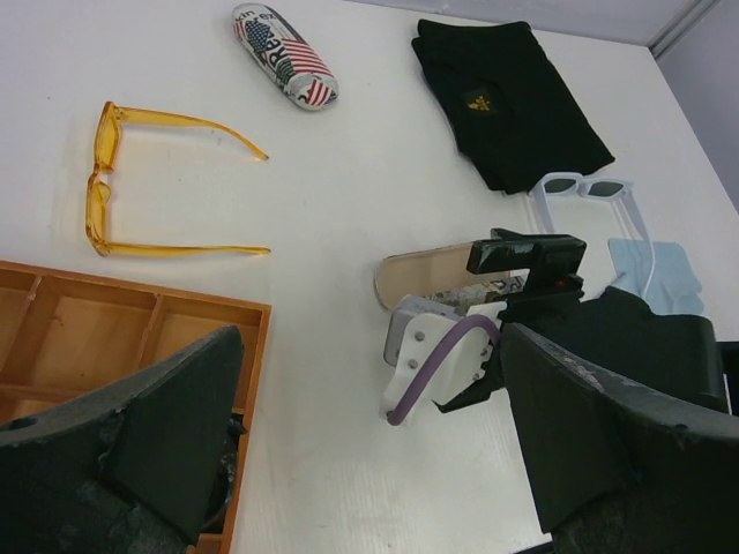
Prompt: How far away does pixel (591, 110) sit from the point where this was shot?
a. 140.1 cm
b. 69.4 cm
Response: b

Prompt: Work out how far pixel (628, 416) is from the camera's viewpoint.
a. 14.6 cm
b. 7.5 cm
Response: b

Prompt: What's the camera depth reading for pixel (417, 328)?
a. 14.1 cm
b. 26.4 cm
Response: b

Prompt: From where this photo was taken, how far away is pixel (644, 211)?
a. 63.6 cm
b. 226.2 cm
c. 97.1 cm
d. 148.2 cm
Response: a

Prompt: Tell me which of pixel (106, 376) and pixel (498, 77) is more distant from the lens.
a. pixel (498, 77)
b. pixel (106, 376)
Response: a

